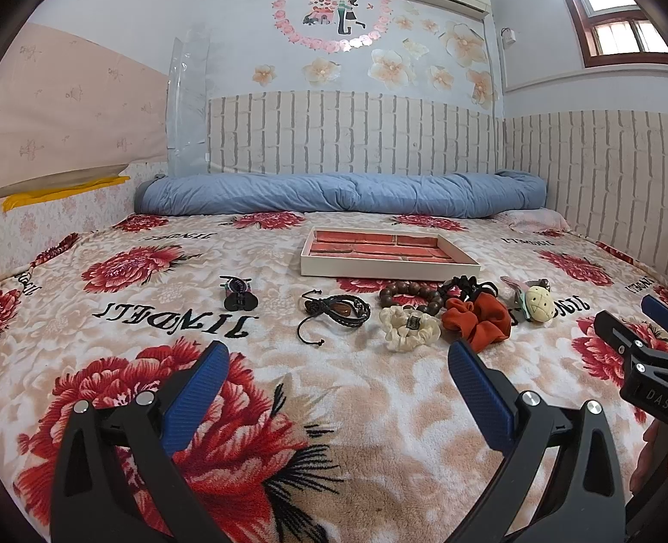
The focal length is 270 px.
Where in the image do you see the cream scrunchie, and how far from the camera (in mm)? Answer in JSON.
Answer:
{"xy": [408, 326], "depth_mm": 299}

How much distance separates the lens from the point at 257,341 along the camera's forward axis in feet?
0.94

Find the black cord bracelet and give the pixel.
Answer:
(337, 310)

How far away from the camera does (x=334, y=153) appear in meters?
1.37

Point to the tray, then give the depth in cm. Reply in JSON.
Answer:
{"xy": [389, 267], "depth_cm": 44.7}

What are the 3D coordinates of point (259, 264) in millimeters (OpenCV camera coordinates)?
(-142, -13, 491)

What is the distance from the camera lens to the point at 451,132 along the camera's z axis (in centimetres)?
133.8

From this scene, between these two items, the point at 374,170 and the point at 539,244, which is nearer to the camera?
the point at 539,244

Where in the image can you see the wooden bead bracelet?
(410, 295)

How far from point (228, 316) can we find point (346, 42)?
158.5 cm

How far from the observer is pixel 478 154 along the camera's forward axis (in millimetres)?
1391

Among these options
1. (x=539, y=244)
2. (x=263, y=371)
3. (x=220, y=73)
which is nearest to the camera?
(x=263, y=371)

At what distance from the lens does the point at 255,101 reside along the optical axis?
3.993ft

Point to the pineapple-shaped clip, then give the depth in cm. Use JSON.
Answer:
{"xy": [538, 305], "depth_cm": 30.4}

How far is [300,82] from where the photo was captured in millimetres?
1195

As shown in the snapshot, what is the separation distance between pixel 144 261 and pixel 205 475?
0.52 meters

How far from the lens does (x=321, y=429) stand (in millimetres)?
178

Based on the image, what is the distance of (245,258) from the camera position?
0.53m

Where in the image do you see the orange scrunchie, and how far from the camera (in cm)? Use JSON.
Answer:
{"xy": [477, 319], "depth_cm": 27.7}

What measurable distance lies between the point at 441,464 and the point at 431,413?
5.1 centimetres

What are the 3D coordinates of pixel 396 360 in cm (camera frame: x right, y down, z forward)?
(6.4, 9.2, 25.9)

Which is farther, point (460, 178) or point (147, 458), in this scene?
point (460, 178)

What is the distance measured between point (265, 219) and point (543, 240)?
105.7cm
